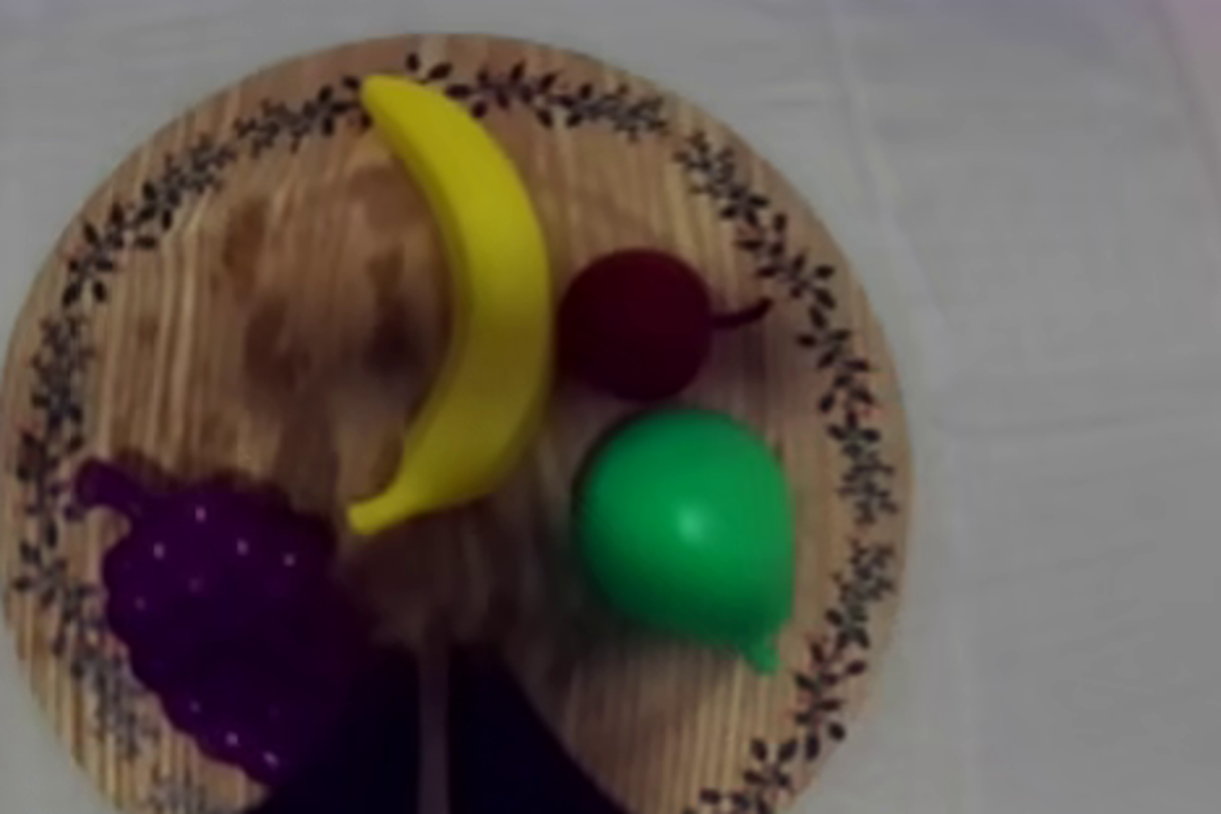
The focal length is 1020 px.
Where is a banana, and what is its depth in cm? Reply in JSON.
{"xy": [473, 429], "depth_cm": 30.2}
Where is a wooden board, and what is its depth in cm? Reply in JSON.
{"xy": [230, 335], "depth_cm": 32.3}
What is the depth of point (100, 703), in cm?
30.2
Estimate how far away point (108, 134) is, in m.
0.324
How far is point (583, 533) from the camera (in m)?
0.296
